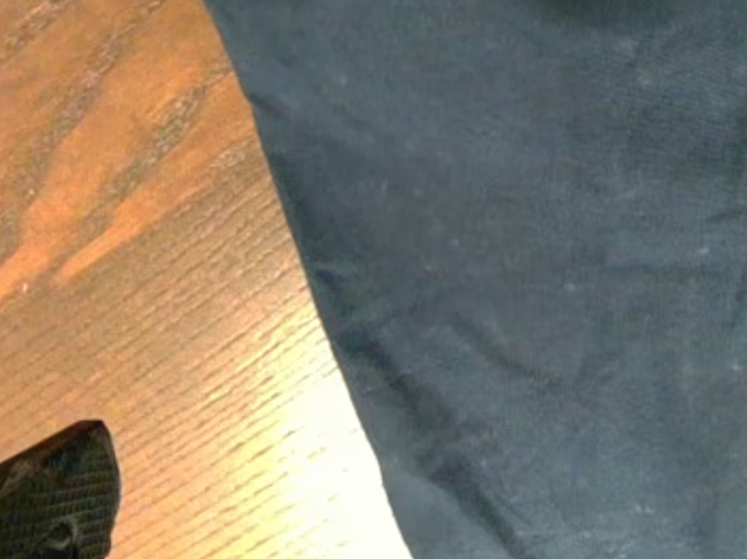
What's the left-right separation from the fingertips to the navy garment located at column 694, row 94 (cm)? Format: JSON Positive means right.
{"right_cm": 5.9}
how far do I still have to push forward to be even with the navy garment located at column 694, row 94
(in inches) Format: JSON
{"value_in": 3.8}
